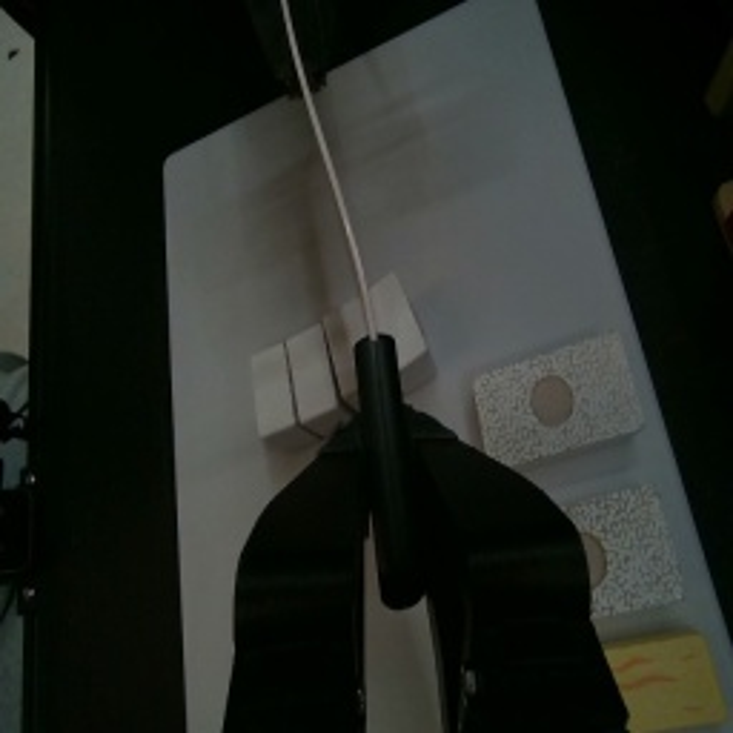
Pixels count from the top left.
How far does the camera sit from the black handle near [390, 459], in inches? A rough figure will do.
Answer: Roughly 4 inches.
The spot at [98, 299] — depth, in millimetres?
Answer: 335 millimetres.
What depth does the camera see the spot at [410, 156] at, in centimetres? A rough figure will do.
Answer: 28 centimetres.
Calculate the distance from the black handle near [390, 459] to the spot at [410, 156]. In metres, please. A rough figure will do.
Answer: Estimated: 0.21 metres.
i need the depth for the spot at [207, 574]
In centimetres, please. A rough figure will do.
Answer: Estimated at 26 centimetres.
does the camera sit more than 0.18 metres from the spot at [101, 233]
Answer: Yes.
